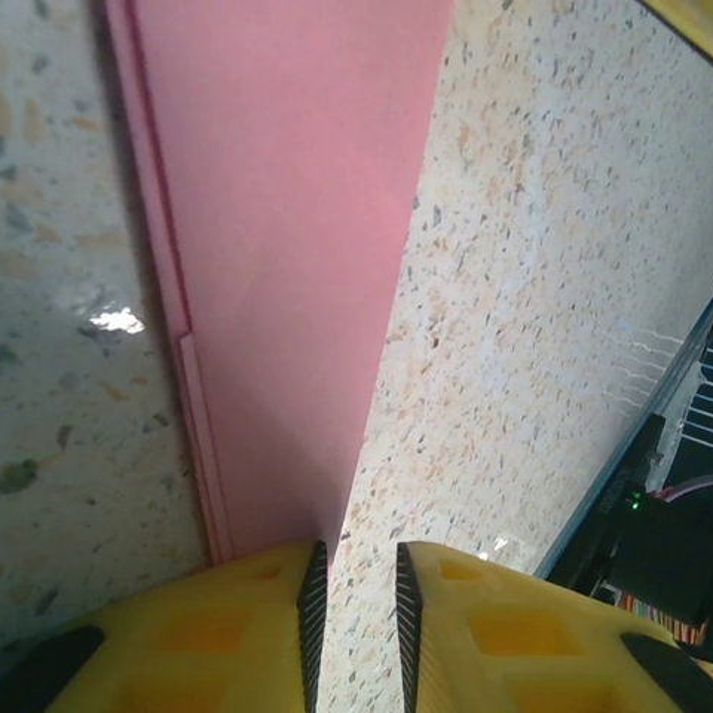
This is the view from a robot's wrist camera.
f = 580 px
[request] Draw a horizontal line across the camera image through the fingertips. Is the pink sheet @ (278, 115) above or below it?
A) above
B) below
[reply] A
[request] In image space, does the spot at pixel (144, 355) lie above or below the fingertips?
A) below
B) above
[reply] B
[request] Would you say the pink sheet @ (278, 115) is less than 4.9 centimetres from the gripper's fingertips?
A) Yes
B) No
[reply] B
